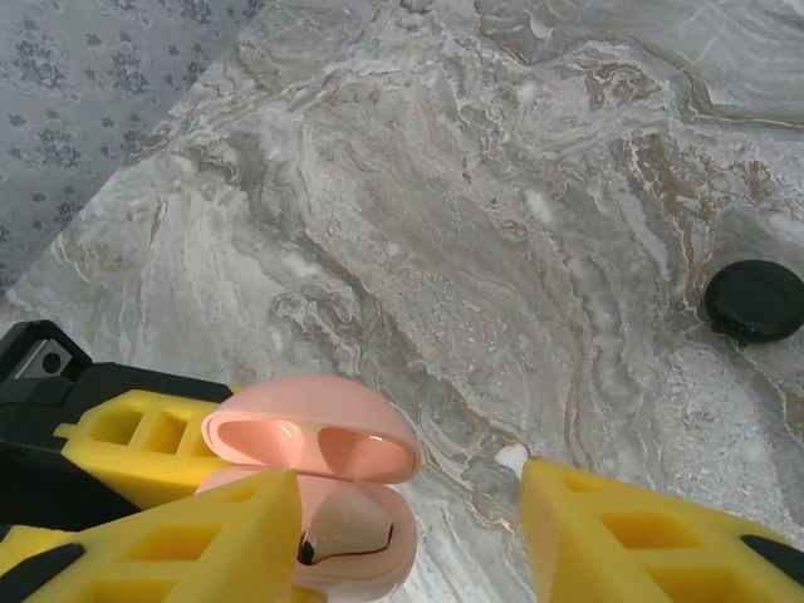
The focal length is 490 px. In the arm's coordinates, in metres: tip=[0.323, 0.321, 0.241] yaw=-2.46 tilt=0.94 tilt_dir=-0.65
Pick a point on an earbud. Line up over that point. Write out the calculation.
Earbud: pixel (346, 528)
Going straight down, the gripper lands at: (529, 525)
Error right in the image ≈ -0.014 m
Error up in the image ≈ -0.006 m
Image right, in the arm's axes = (cos(yaw), sin(yaw)) = (cos(-2.46), sin(-2.46)) = (-0.777, -0.630)
Image up, in the arm's axes = (-sin(yaw), cos(yaw)) = (0.630, -0.777)
Move = error right × image right + error up × image up = -0.014 × (-0.777, -0.630) + (-0.006) × (0.630, -0.777) = (0.007, 0.013) m
Goal = tip + move = (0.323, 0.321) + (0.007, 0.013) = (0.330, 0.334) m
Length of the move = √(0.007² + 0.013²) = 0.015 m
Lined up before moving (within 0.02 m)? 0.015 < 0.02, so yes
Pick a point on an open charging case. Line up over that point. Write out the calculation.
Open charging case: pixel (314, 446)
Going straight down, the gripper lands at: (529, 525)
Error right in the image ≈ -0.021 m
Error up in the image ≈ 0.009 m
Image right, in the arm's axes = (cos(yaw), sin(yaw)) = (cos(-2.46), sin(-2.46)) = (-0.777, -0.630)
Image up, in the arm's axes = (-sin(yaw), cos(yaw)) = (0.630, -0.777)
Move = error right × image right + error up × image up = -0.021 × (-0.777, -0.630) + 0.009 × (0.630, -0.777) = (0.022, 0.006) m
Goal = tip + move = (0.323, 0.321) + (0.022, 0.006) = (0.345, 0.327) m
Length of the move = √(0.022² + 0.006²) = 0.023 m
Lined up before moving (within 0.02 m)? 0.023 ≥ 0.02, so no
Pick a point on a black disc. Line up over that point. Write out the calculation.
Black disc: pixel (754, 298)
Going straight down, the gripper lands at: (529, 525)
Error right in the image ≈ 0.141 m
Error up in the image ≈ 0.111 m
Image right, in the arm's axes = (cos(yaw), sin(yaw)) = (cos(-2.46), sin(-2.46)) = (-0.777, -0.630)
Image up, in the arm's axes = (-sin(yaw), cos(yaw)) = (0.630, -0.777)
Move = error right × image right + error up × image up = 0.141 × (-0.777, -0.630) + 0.111 × (0.630, -0.777) = (-0.040, -0.175) m
Goal = tip + move = (0.323, 0.321) + (-0.040, -0.175) = (0.283, 0.146) m
Length of the move = √((-0.040)² + (-0.175)²) = 0.180 m
Lined up before moving (within 0.02 m)? 0.180 ≥ 0.02, so no
